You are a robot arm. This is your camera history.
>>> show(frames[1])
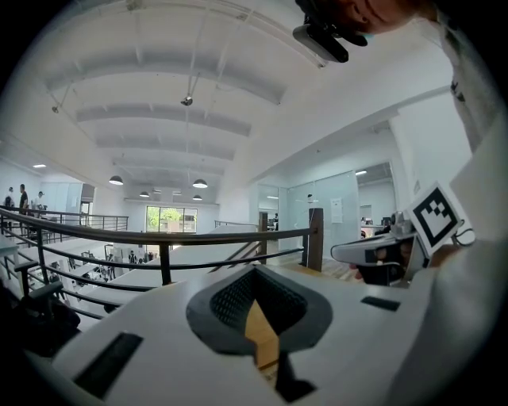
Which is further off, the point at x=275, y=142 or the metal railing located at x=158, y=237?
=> point at x=275, y=142
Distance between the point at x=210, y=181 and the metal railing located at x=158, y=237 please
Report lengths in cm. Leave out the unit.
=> 612
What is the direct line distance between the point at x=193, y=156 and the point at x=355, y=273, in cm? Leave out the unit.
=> 653
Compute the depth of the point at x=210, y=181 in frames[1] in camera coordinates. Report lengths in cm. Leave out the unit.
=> 633
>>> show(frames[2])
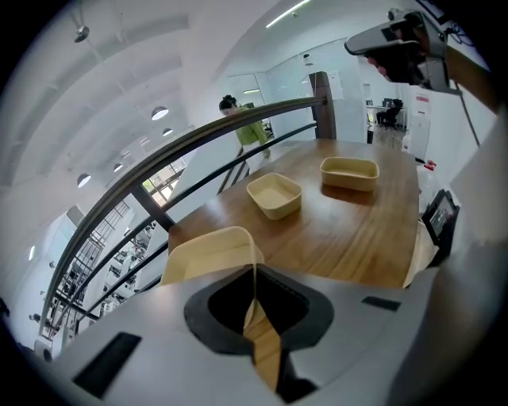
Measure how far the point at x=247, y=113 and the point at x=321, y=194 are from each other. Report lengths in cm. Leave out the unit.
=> 57
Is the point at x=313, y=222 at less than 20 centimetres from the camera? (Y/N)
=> N.
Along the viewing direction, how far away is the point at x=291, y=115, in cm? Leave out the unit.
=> 308
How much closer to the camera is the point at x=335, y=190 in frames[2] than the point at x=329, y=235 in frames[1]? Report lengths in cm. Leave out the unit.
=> 294
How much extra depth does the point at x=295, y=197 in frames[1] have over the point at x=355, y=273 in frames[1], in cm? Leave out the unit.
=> 256
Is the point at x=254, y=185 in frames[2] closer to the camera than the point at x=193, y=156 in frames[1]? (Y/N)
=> Y.
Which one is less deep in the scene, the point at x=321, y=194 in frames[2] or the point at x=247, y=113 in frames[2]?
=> point at x=321, y=194 in frames[2]
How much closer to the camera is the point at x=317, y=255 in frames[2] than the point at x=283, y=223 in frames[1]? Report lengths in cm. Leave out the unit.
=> 444
